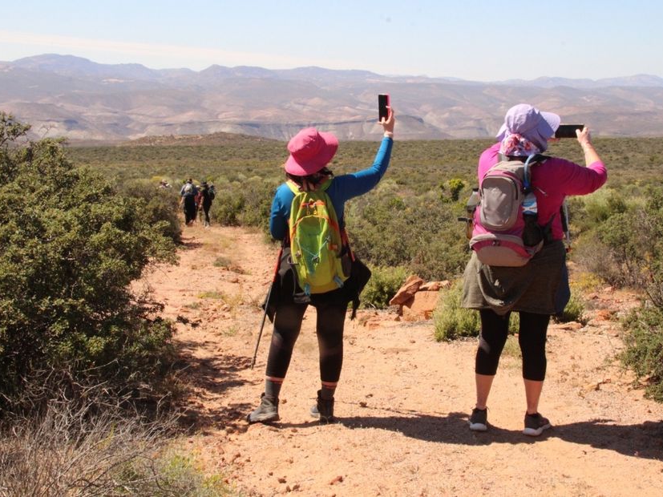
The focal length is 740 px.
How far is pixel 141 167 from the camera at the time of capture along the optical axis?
156 ft

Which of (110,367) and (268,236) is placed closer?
(110,367)

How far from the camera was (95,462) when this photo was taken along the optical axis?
309 cm

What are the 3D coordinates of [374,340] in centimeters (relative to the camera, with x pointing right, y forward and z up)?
(40, 682, -85)

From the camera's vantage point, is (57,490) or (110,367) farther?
(110,367)

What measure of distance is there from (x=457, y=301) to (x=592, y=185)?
3.34m

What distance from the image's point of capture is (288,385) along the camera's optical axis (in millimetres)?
5418

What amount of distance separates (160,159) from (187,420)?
201 feet

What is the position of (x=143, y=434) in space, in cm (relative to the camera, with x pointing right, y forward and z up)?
(-91, 358, -90)

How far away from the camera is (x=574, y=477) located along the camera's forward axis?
11.8ft

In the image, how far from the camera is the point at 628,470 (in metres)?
3.67

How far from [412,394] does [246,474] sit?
1.62 metres

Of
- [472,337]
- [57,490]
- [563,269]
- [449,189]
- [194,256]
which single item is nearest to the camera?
[57,490]

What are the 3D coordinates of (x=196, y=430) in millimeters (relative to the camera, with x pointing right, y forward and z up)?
(-822, 4501, -1113)

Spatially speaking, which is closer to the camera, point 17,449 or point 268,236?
point 17,449

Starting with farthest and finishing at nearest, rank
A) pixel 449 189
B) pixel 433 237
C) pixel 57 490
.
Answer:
1. pixel 449 189
2. pixel 433 237
3. pixel 57 490

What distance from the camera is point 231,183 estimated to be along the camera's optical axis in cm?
3085

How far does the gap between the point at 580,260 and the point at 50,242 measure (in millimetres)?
7715

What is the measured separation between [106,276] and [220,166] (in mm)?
48197

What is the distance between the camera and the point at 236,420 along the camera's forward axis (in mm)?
4681

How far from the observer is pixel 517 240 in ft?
12.0

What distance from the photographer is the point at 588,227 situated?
13.8 m

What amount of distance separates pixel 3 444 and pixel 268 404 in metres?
1.55
